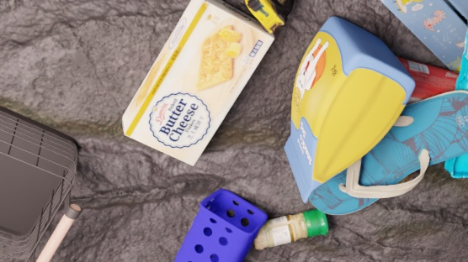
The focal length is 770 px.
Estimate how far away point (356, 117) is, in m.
0.96
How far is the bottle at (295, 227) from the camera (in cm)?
113.5
